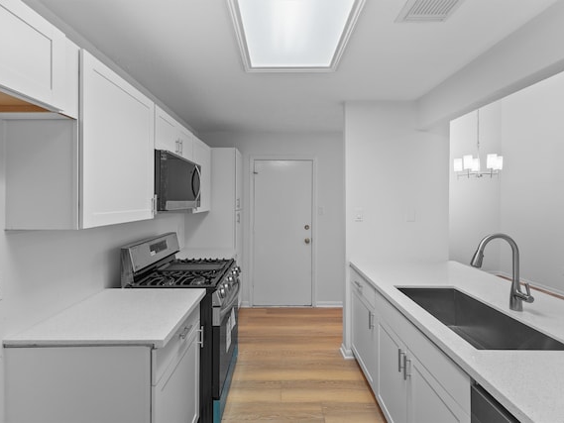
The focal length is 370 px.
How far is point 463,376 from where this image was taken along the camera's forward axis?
1.25 meters

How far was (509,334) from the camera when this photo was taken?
5.64ft

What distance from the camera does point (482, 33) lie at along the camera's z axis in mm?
1974

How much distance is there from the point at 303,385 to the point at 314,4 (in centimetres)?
254

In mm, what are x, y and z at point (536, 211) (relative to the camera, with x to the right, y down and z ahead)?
(4034, 0, 5848)

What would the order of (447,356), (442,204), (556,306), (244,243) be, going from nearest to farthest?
(447,356) < (556,306) < (442,204) < (244,243)

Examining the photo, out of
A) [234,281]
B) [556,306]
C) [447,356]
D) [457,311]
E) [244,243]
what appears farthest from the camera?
[244,243]

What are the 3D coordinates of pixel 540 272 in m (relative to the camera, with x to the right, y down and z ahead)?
(4.05, 0.96, 5.78)

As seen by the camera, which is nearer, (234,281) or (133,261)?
(133,261)

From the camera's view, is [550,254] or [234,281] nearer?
[234,281]

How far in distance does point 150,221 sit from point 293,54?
5.75 ft

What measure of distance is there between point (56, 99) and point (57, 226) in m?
0.47

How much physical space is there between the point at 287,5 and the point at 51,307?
1813 millimetres

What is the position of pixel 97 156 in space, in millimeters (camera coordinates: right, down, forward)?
(-767, -231, 1522)

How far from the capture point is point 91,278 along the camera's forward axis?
2.08 meters

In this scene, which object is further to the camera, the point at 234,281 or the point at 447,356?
the point at 234,281

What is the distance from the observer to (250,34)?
2055 millimetres

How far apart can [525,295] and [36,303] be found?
2216 mm

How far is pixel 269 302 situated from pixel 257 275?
1.27 ft

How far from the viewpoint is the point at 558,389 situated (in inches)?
40.5

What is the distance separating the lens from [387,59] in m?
2.34

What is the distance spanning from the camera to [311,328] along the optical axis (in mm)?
4053

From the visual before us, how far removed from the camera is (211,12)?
1.74 meters
